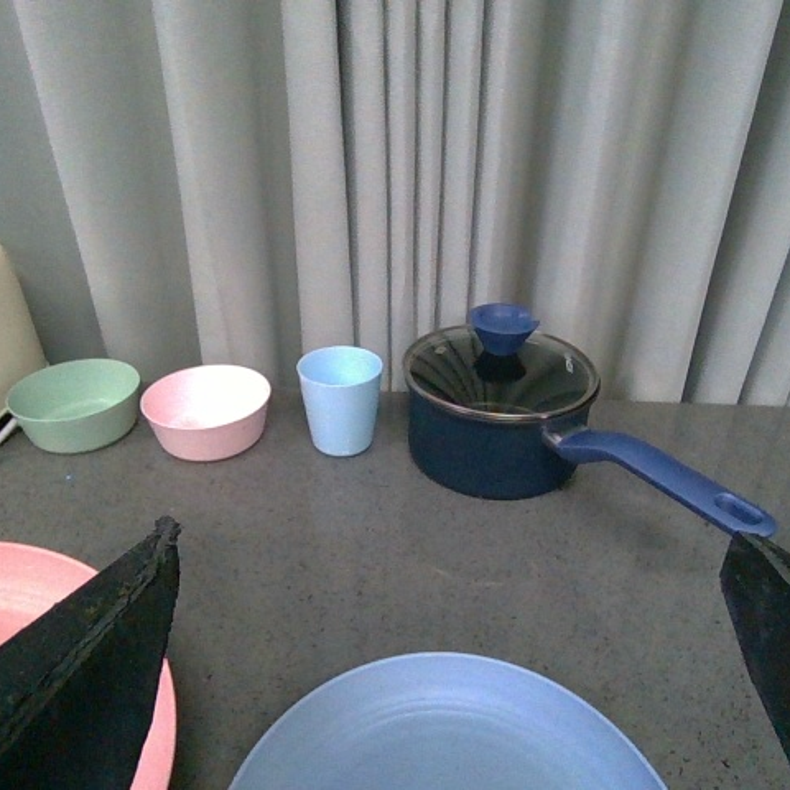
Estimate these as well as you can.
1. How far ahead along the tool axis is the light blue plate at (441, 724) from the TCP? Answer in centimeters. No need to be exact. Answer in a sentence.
The fingertips would draw level with the light blue plate at (441, 724) after a forward move of 15 cm.
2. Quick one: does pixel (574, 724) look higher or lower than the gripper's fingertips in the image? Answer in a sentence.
Pixel (574, 724) is lower in the image.
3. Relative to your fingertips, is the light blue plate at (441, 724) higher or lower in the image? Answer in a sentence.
In the image, the light blue plate at (441, 724) appears lower than the fingertips.
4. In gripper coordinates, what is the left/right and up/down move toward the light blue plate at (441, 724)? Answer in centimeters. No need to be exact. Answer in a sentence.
Aligning the claw with the light blue plate at (441, 724) in the gripper's frame takes 2 cm right and 27 cm down.
